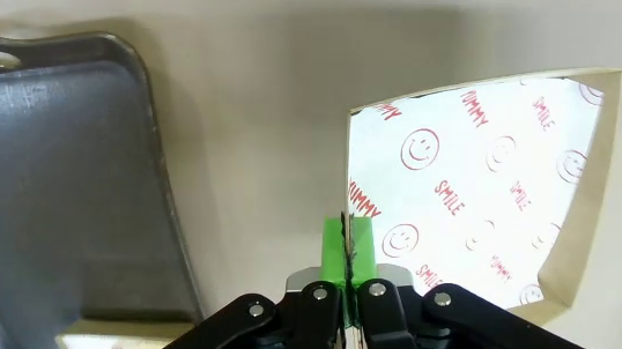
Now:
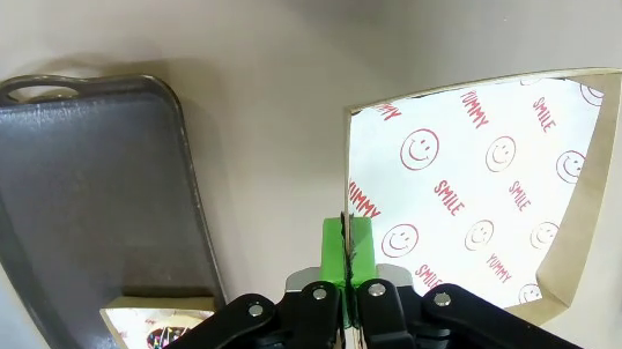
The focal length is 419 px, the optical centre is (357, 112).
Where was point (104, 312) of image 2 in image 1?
[61, 339]
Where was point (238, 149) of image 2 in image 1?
[225, 137]
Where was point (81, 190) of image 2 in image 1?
[27, 189]
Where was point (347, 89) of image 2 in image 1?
[370, 59]
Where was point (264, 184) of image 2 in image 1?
[257, 183]
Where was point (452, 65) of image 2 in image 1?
[498, 33]
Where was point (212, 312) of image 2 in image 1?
hidden
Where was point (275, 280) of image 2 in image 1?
hidden
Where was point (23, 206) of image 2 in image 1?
out of view
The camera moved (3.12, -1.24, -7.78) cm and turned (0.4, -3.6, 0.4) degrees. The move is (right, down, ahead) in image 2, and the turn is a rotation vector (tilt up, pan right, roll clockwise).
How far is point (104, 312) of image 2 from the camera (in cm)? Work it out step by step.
Same point in image 1: (61, 339)
Lens distortion: too large to triangulate
Estimated depth ≈ 34.1 cm
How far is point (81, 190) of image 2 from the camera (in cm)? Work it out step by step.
Same point in image 1: (27, 189)
Lens distortion: too large to triangulate
Estimated depth ≈ 32.7 cm
